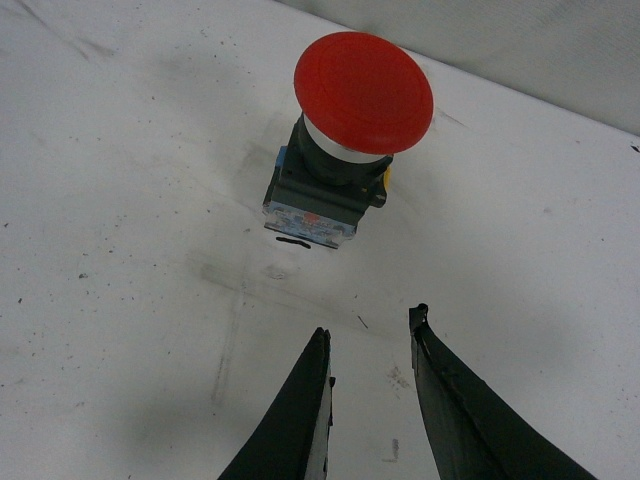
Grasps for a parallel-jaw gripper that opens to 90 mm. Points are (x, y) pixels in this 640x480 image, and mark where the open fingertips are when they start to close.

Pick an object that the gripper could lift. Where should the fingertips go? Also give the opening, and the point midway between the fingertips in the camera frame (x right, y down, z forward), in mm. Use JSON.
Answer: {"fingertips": [[252, 104], [419, 192]], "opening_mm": 61, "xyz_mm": [5, -31, 129]}

